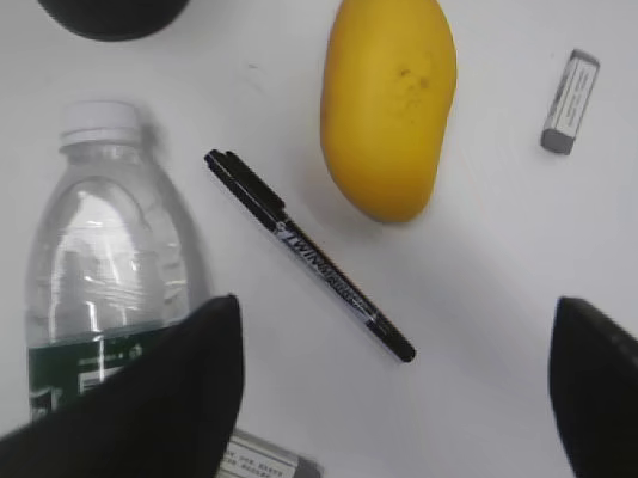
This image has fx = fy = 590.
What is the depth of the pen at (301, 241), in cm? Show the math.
Real span: about 13.8 cm
Endpoints: (211, 151), (415, 355)
Span in pixels = sqrt((415 - 211)^2 + (355 - 151)^2) = 288 px
Depth = focal length * real span / span in pixels = 590 * 13.8 / 288 = 28.3 cm
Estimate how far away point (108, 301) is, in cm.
21.9
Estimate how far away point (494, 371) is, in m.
0.294
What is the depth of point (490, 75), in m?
0.319
